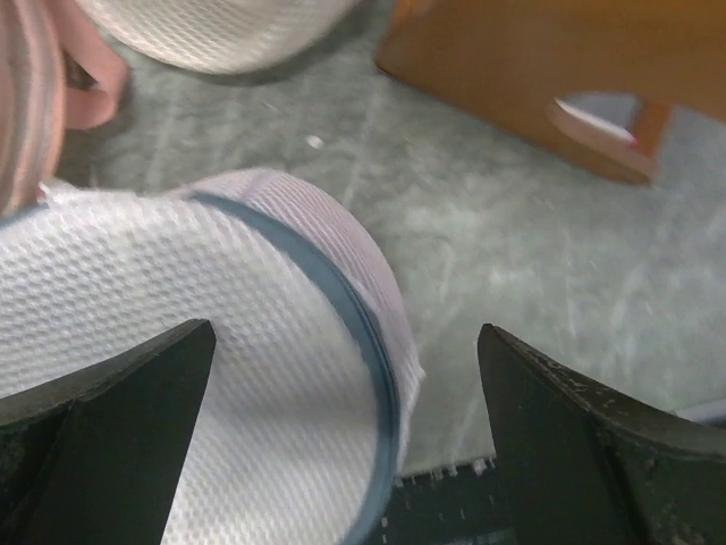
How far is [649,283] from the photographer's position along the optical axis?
35.5 centimetres

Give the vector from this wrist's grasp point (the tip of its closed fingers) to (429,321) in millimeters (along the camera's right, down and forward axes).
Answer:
(49, 13, 167)

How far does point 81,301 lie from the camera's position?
0.456ft

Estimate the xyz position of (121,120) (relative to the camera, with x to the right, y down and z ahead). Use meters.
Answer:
(-0.124, -0.078, 0.251)

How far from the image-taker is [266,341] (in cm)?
14.7

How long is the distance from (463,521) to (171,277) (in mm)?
302

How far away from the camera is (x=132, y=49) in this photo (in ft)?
0.81

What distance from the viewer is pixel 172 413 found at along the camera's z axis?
120mm

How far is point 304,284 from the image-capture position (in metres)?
0.14

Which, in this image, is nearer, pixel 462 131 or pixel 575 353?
pixel 462 131

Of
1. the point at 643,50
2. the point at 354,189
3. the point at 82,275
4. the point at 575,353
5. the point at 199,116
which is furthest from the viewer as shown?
the point at 575,353

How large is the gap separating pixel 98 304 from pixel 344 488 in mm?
98

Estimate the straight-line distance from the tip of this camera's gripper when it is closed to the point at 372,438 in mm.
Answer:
39

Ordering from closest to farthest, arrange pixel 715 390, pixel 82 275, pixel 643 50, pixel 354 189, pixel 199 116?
pixel 82 275
pixel 643 50
pixel 199 116
pixel 354 189
pixel 715 390

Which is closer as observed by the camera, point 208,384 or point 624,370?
point 208,384

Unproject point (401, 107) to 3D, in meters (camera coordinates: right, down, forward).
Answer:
(0.022, -0.096, 0.286)

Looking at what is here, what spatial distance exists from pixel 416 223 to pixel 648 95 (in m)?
0.14

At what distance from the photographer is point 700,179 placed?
1.149 ft

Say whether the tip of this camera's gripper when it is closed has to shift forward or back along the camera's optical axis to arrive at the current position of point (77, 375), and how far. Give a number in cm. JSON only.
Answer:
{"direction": "back", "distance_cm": 5.1}

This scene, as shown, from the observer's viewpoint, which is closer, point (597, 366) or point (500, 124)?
point (500, 124)

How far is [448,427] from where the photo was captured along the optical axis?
1.095 feet

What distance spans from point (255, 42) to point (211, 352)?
0.16 metres

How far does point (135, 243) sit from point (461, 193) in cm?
21.4

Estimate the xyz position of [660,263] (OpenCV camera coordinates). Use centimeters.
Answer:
(21.8, -0.6, 35.5)

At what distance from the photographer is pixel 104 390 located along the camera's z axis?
90 mm

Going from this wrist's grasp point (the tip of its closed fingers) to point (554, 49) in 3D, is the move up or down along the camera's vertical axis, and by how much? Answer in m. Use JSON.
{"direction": "up", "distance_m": 0.101}

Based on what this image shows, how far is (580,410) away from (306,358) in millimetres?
86
